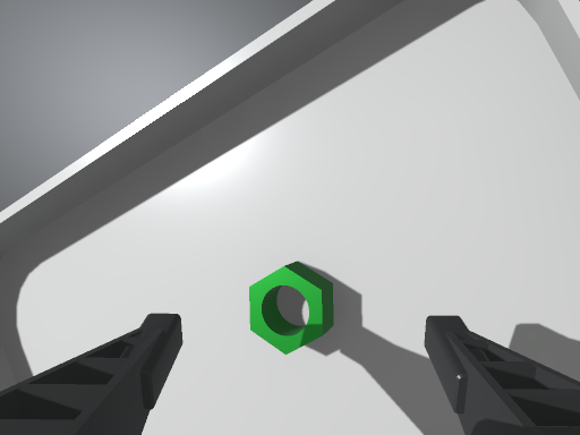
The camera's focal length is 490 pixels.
Taking depth into account, the spot at (78, 288) and the nut at (272, 317) are 9.3 centimetres apart.
The camera depth at the nut at (272, 317) is 16.9 centimetres.
Of the spot at (190, 134) and the spot at (453, 150), the one nearer the lens is the spot at (453, 150).
Measured from the camera, the tray at (339, 184) is 16.6 centimetres away.
The camera sees the spot at (293, 245) at a depth of 17.3 centimetres.
From the lens, the spot at (383, 240) is about 16.2 centimetres away.
Of the two, the spot at (78, 288) and the spot at (506, 320), the farther is the spot at (78, 288).
